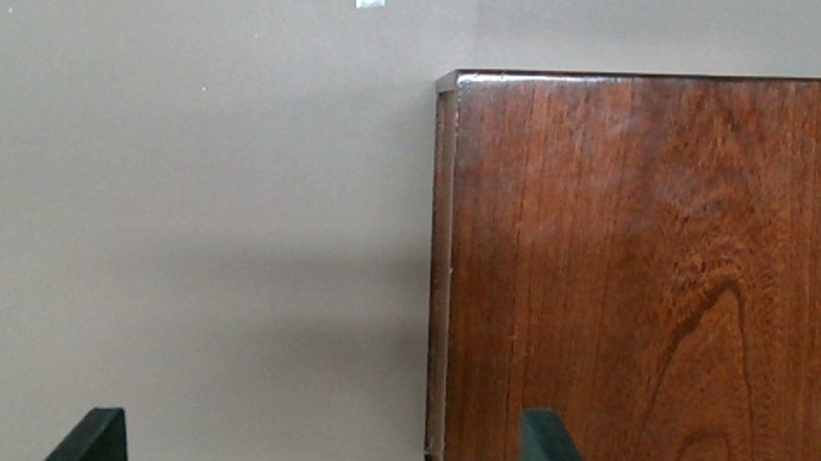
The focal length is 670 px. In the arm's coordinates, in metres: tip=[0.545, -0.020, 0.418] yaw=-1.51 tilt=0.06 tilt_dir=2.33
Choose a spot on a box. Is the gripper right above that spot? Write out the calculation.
Box: at (671, 322)
Spot straight below the gripper: (379, 181)
Error right in the picture: about 0.170 m
Error up in the picture: about -0.052 m
Picture right, in the arm's axes = (cos(yaw), sin(yaw)) = (cos(-1.51), sin(-1.51)) = (0.061, -0.998)
Picture up, in the arm's axes = (-sin(yaw), cos(yaw)) = (0.998, 0.061)
Move = error right * picture right + error up * picture up = 0.170 * (0.061, -0.998) + (-0.052) * (0.998, 0.061) = (-0.042, -0.173) m
Goal = tip + move = (0.545, -0.020) + (-0.042, -0.173) = (0.503, -0.193) m
Distance to move = sqrt((-0.042)^2 + (-0.173)^2) = 0.178 m
Lined up (within 0.02 m)? 0.178 >= 0.02, so no
